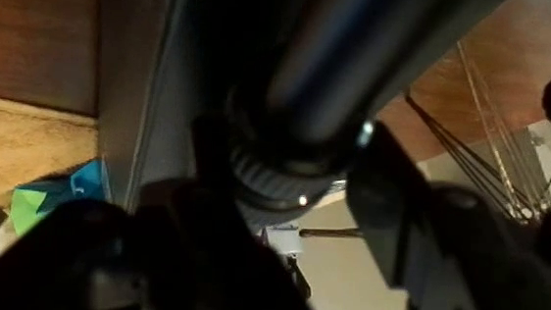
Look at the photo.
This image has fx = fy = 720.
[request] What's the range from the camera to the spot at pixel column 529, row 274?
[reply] Roughly 107 mm.
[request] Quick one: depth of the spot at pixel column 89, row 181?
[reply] The depth is 476 mm.
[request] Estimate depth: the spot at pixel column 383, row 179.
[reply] Its depth is about 150 mm.
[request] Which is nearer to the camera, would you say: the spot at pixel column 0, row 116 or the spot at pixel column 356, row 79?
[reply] Should be the spot at pixel column 356, row 79.
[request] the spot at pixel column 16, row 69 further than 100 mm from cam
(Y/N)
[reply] Y
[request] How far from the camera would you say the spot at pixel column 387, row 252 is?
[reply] Estimated at 149 mm.
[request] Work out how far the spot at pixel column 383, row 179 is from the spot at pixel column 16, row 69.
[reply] Estimated: 216 mm.
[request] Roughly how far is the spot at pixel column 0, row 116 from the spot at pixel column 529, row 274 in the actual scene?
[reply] About 305 mm, straight-line.
